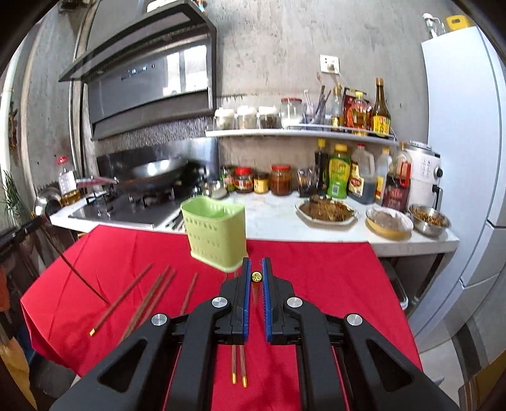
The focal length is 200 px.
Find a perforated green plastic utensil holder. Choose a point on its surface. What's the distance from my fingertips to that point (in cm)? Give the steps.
Where the fingertips would meet: pixel (257, 269), depth ≈ 12.9 cm
Perforated green plastic utensil holder: pixel (215, 224), depth ≈ 38.4 cm
Ahead = object depth - fingertip depth = 38.4 - 12.9 = 25.5 cm
Right of the fingertips ≈ -8.1 cm
Down from the fingertips ≈ -2.0 cm
Straight-line distance = √(ahead² + right² + down²) = √(25.5² + (-8.1)² + (-2.0)²) = 26.8 cm
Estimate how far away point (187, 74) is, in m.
0.673
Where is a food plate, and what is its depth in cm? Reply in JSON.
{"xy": [304, 216], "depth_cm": 62.2}
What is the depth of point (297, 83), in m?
0.695
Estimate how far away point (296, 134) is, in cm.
68.6
